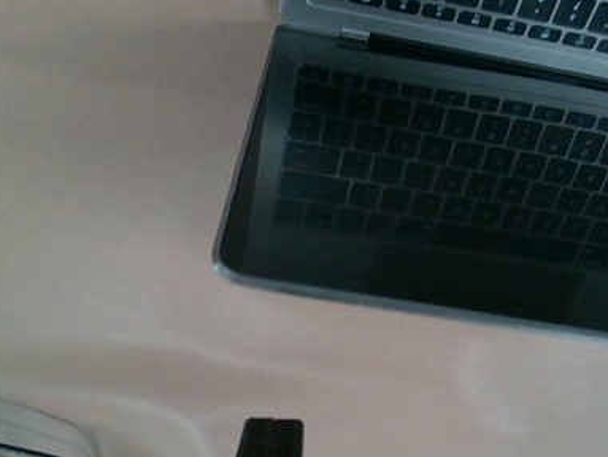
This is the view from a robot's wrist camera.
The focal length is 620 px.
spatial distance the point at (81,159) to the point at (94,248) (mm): 74
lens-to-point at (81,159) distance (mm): 384
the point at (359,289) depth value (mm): 227
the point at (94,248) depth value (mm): 431
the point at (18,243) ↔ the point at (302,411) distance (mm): 274
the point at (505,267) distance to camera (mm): 247
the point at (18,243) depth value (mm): 432
